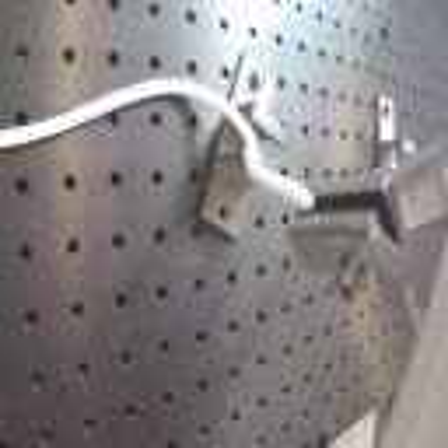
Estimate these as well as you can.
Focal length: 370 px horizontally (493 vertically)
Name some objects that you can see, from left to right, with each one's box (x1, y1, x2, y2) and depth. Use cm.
1. white cable: [0, 77, 315, 210], 18.6 cm
2. metal bracket: [200, 52, 287, 238], 22.6 cm
3. metal bracket: [374, 94, 416, 168], 32.5 cm

